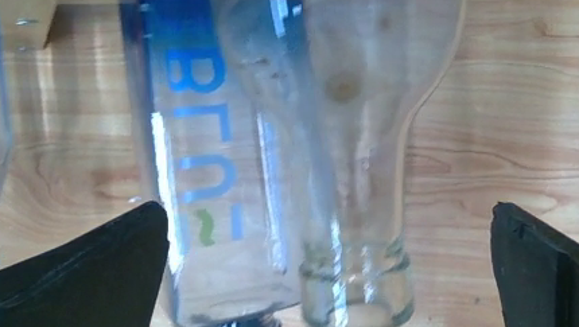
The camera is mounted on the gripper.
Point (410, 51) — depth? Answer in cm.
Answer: 14 cm.
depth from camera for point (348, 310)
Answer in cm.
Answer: 15 cm.
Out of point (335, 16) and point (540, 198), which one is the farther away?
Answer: Point (540, 198).
